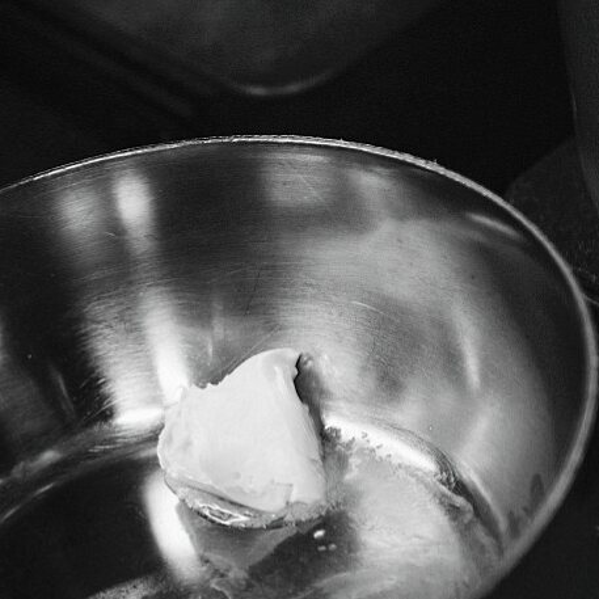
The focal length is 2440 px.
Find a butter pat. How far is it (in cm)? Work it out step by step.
Location: (245, 446)
Endpoints: (245, 524), (247, 358)
Apparent size = sqrt((247 - 245)^2 + (524 - 358)^2) = 166 px
True size: about 4.5 cm
Distance from the camera = focal length * true size / apparent size = 2440 * 4.5 / 166 = 66.1 cm
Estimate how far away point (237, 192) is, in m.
0.680
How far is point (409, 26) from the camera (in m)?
0.788
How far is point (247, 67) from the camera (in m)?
0.799
